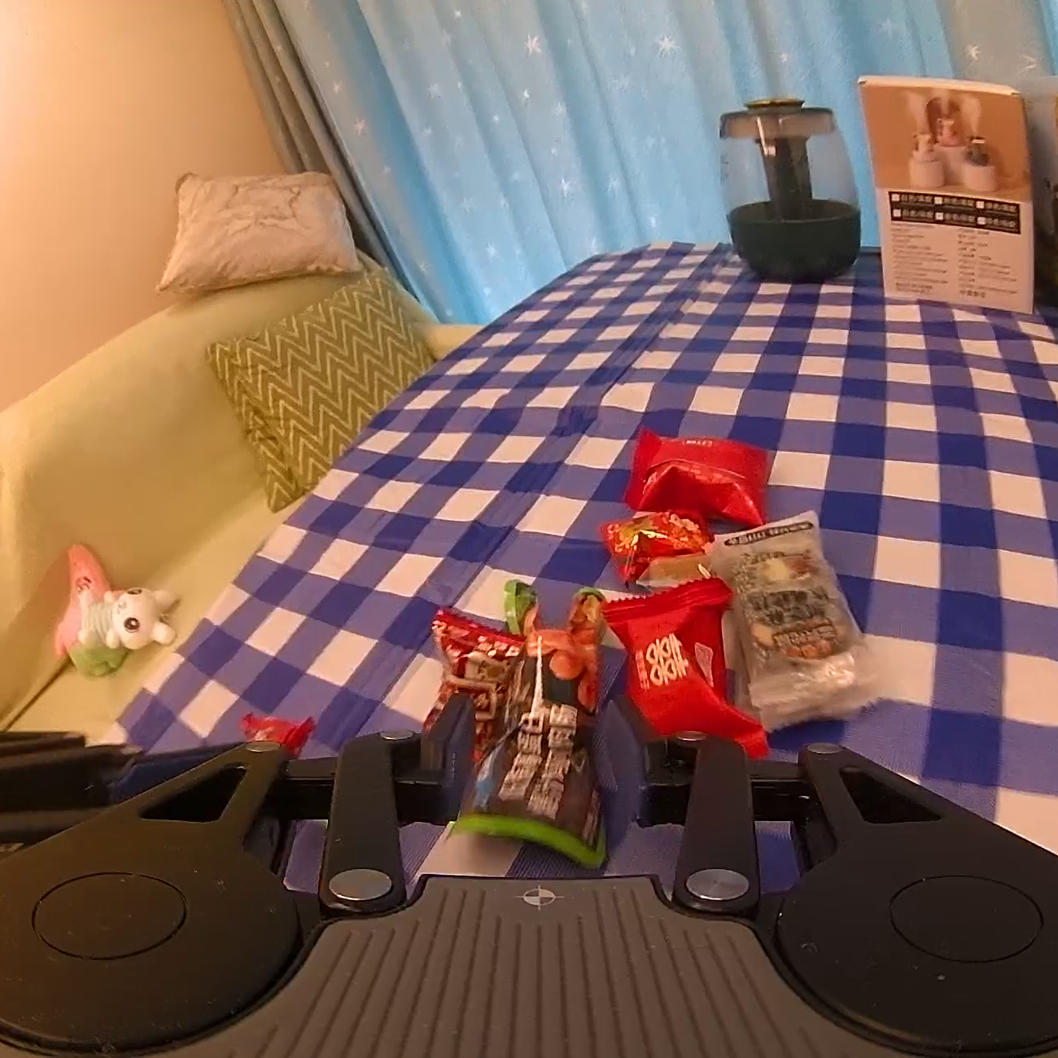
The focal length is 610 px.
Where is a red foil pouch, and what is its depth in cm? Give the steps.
Pixel: (695, 476)
Opposite edges: (629, 473), (766, 490)
Apparent size = sqrt((766 - 629)^2 + (490 - 473)^2) = 138 px
Actual size: about 6.2 cm
Depth = focal length * actual size / apparent size = 610 * 6.2 / 138 = 27.4 cm
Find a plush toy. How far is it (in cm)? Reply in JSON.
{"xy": [109, 622], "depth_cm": 88.9}
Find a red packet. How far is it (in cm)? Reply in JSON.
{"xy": [675, 679], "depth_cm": 17.9}
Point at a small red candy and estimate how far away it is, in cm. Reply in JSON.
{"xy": [654, 537], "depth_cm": 24.5}
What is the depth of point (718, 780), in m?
0.080
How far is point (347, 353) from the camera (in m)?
1.099
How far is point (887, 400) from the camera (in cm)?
29.4
